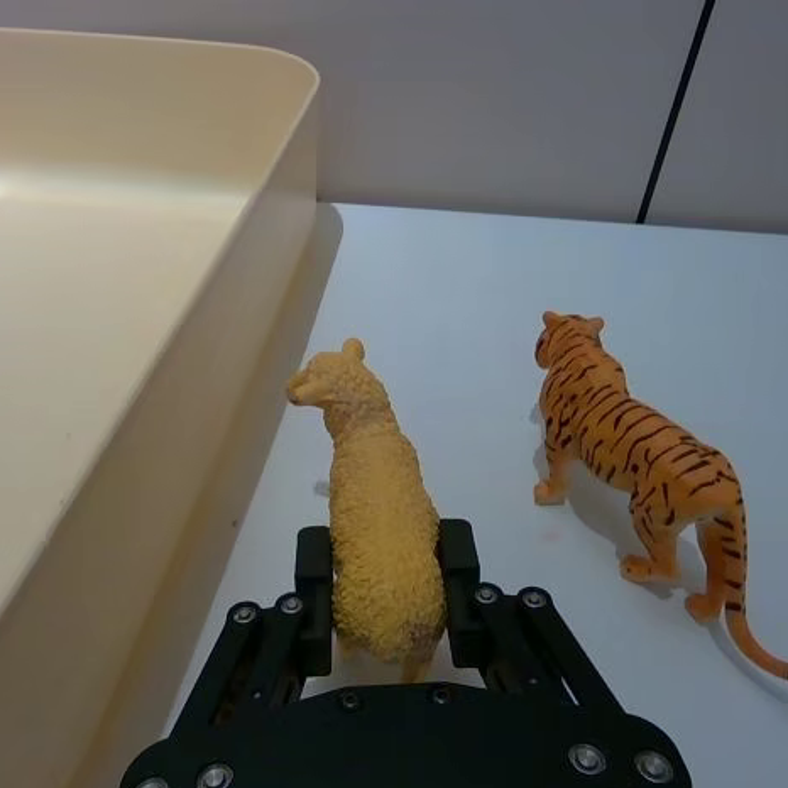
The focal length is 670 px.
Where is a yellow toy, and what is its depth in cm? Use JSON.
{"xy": [383, 516], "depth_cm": 16.4}
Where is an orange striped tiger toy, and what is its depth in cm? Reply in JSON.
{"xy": [680, 482], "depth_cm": 17.1}
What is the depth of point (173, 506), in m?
0.197
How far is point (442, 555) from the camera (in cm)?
16.0
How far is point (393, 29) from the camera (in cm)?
31.4
